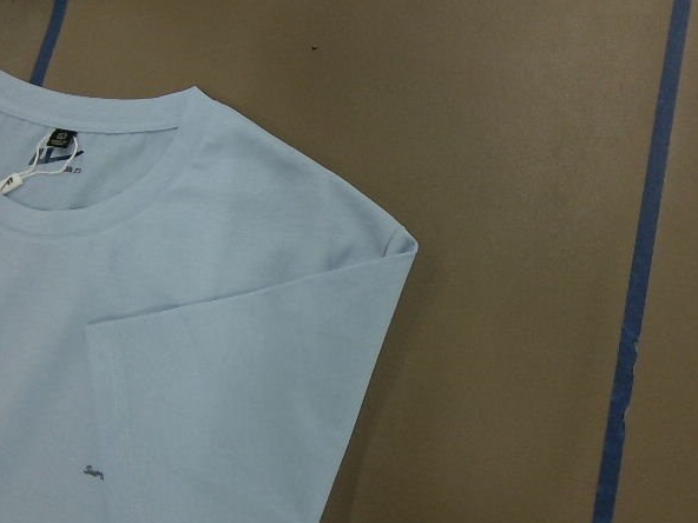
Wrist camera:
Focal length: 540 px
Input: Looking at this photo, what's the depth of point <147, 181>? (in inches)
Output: about 13.8 inches
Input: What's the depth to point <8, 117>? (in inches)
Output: about 14.6 inches
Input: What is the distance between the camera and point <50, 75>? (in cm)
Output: about 37.4 centimetres
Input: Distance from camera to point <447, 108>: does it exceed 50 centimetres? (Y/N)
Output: N
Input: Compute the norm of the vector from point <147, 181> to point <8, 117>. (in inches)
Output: about 4.5 inches
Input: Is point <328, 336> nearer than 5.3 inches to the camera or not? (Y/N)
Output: N
